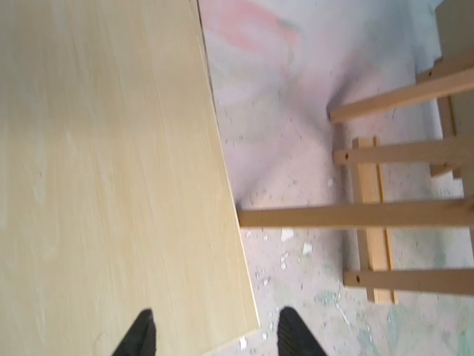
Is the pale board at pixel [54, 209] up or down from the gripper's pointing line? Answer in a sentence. Move the gripper down.
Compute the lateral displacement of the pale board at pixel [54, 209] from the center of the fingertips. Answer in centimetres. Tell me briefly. Should be 15.2 centimetres to the left.
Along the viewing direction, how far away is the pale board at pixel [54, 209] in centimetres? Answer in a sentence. It's roughly 27.3 centimetres from the lens.
